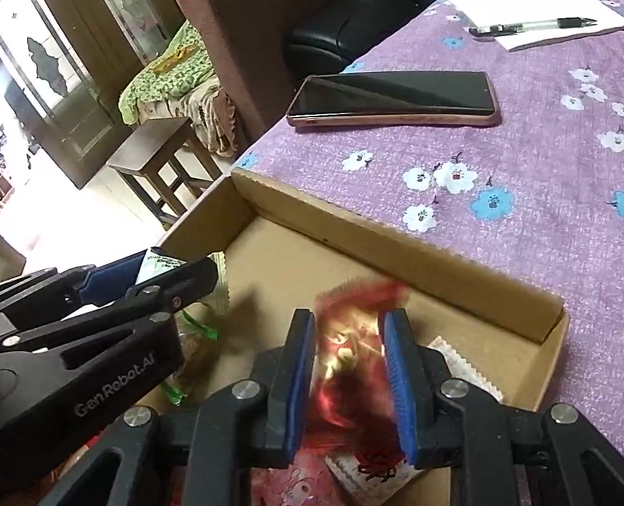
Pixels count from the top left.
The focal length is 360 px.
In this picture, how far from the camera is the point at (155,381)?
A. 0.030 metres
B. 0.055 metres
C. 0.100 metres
C
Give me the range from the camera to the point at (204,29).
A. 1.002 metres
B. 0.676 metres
A
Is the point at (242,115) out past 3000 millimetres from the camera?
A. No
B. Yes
A
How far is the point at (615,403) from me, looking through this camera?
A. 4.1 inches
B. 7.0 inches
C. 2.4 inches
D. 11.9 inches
A
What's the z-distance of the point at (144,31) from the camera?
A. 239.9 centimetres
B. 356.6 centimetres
A
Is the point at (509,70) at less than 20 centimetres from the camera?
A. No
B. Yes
A
